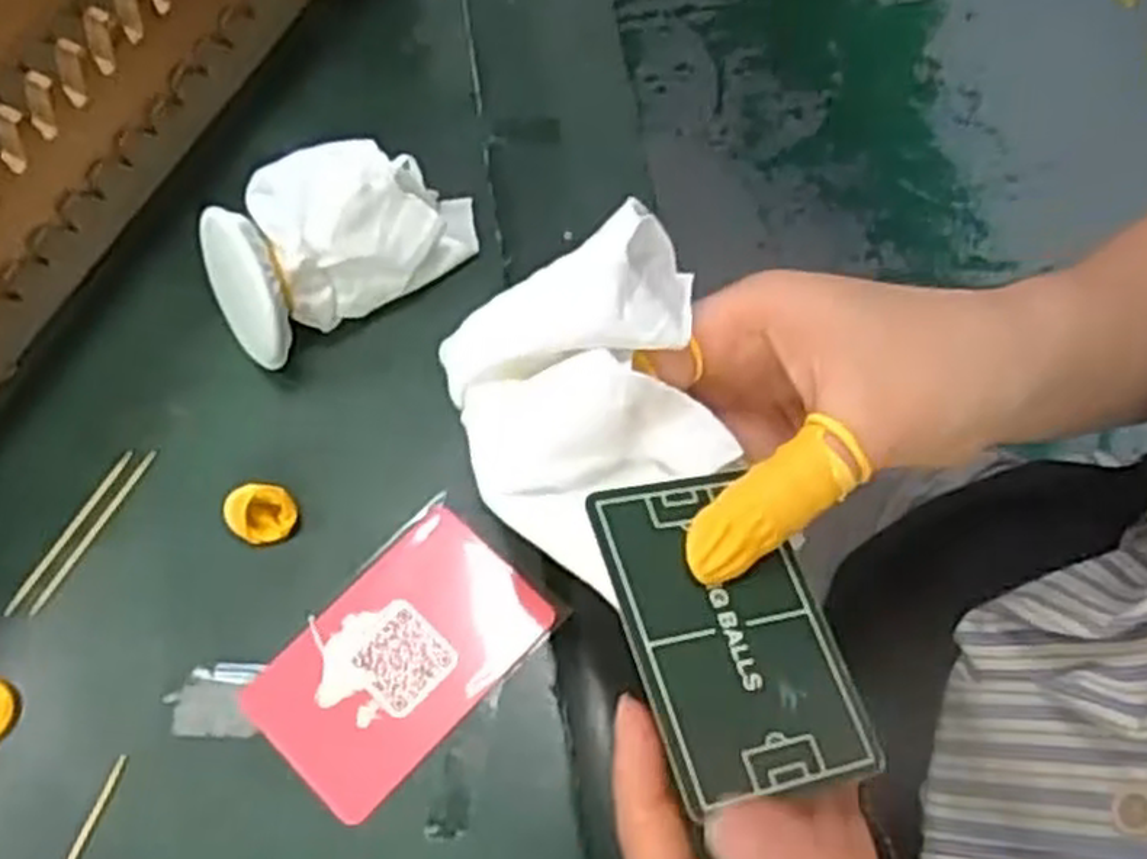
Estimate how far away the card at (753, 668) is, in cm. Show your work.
Edge pixels: (684, 478), (793, 792)
Real size ≈ 8.3 cm
Size in pixels = √((793 − 684)² + (792 − 478)²) = 332 px
Focal length ≈ 1050 px
Depth = focal length × real size / size in pixels = 1050 × 8.3 / 332 = 26.2 cm
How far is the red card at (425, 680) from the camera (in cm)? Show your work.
Edge pixels: (293, 770), (505, 559)
Real size ≈ 9.1 cm
Size in pixels = √((505 − 293)² + (770 − 559)²) = 299 px
Depth = focal length × real size / size in pixels = 1050 × 9.1 / 299 = 32.0 cm
